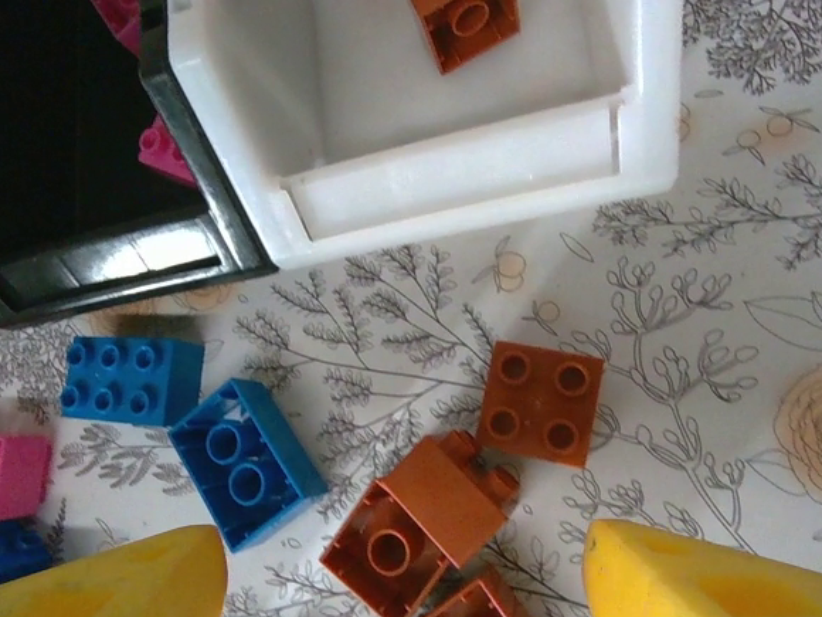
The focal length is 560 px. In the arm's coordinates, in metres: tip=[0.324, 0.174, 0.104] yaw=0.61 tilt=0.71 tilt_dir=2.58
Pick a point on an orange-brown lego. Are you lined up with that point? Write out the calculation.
Orange-brown lego: pixel (540, 400)
Going straight down, the gripper lands at: (471, 515)
Error right in the image: about 0.019 m
Error up in the image: about 0.031 m
Image right, in the arm's axes = (cos(yaw), sin(yaw)) = (cos(0.61), sin(0.61)) = (0.820, 0.573)
Image up, in the arm's axes = (-sin(yaw), cos(yaw)) = (-0.573, 0.820)
Move = error right * image right + error up * image up = 0.019 * (0.820, 0.573) + 0.031 * (-0.573, 0.820) = (-0.002, 0.036) m
Goal = tip + move = (0.324, 0.174) + (-0.002, 0.036) = (0.322, 0.210) m
Length of the move = sqrt((-0.002)^2 + 0.036^2) = 0.036 m
Lined up (within 0.02 m)? 0.036 >= 0.02, so no
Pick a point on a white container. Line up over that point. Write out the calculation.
White container: pixel (481, 142)
Going straight down, the gripper lands at: (471, 515)
Error right in the image: about 0.009 m
Error up in the image: about 0.097 m
Image right, in the arm's axes = (cos(yaw), sin(yaw)) = (cos(0.61), sin(0.61)) = (0.820, 0.573)
Image up, in the arm's axes = (-sin(yaw), cos(yaw)) = (-0.573, 0.820)
Move = error right * image right + error up * image up = 0.009 * (0.820, 0.573) + 0.097 * (-0.573, 0.820) = (-0.048, 0.085) m
Goal = tip + move = (0.324, 0.174) + (-0.048, 0.085) = (0.276, 0.259) m
Length of the move = sqrt((-0.048)^2 + 0.085^2) = 0.098 m
Lined up before moving (within 0.02 m)? 0.098 >= 0.02, so no
